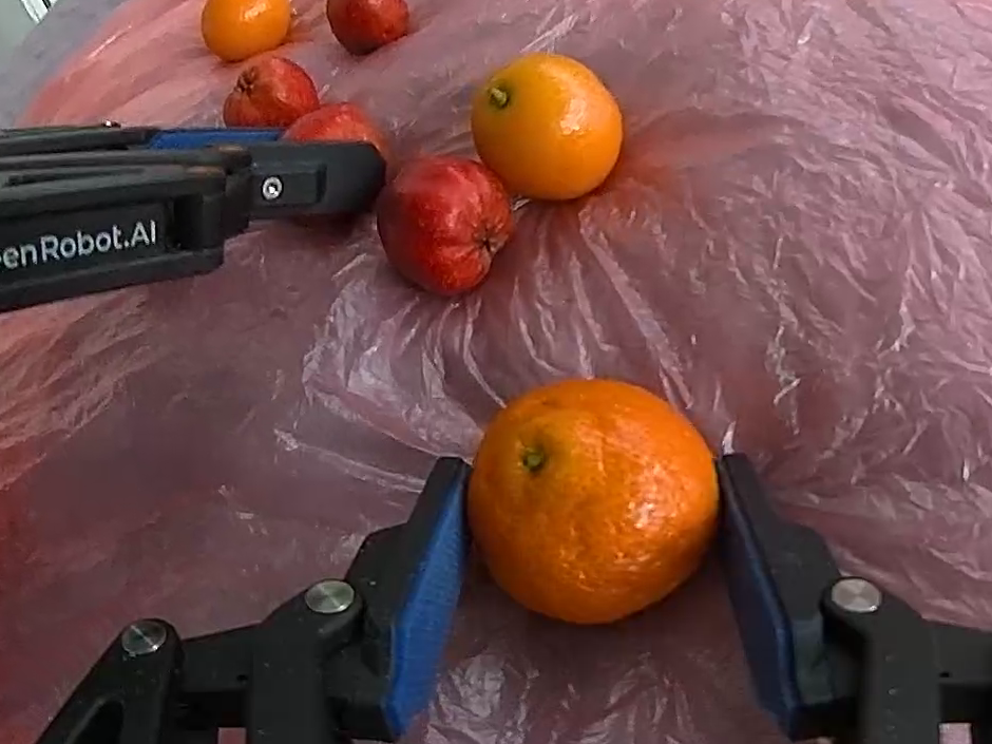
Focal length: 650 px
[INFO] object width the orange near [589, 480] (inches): 1.5
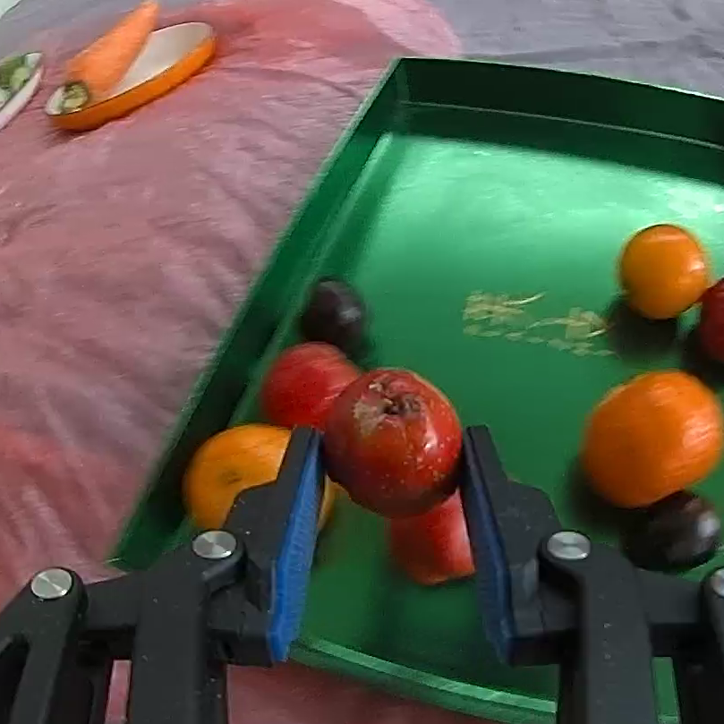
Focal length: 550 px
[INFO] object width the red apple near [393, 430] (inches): 1.1
